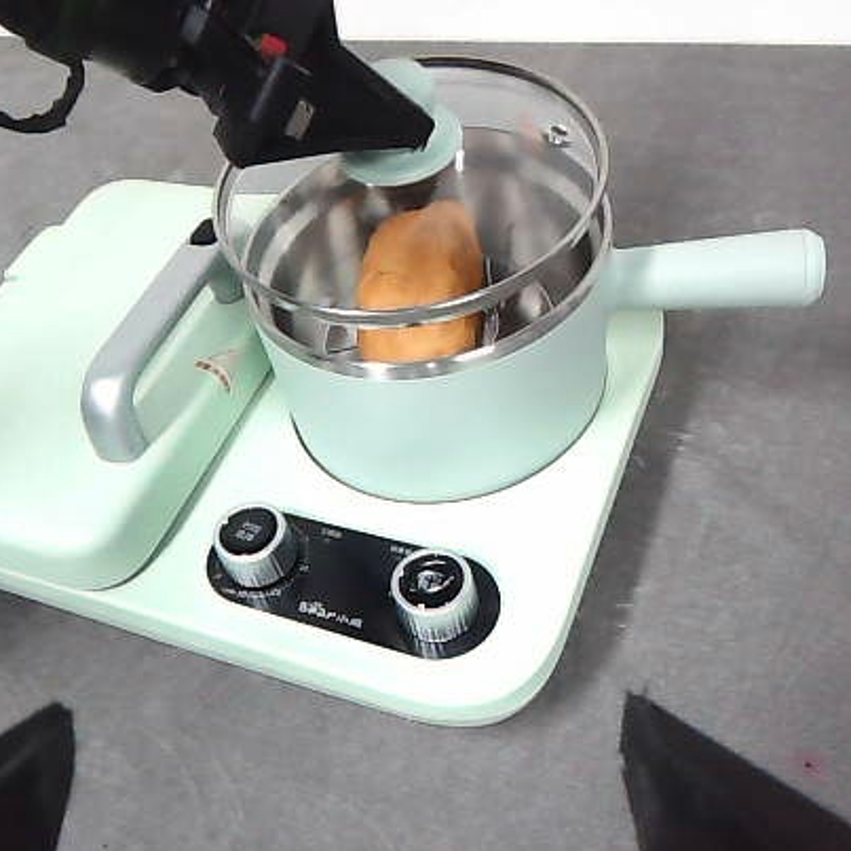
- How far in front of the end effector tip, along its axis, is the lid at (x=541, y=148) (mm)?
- 334 mm
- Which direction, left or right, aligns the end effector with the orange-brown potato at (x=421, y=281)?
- right
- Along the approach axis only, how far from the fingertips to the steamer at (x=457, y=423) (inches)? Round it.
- 10 in
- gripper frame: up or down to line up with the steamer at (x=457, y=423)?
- down
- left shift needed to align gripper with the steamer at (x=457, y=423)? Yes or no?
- no
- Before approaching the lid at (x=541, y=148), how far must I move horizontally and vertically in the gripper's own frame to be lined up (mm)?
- right 84 mm, up 66 mm
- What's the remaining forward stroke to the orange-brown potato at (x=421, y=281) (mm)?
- 295 mm
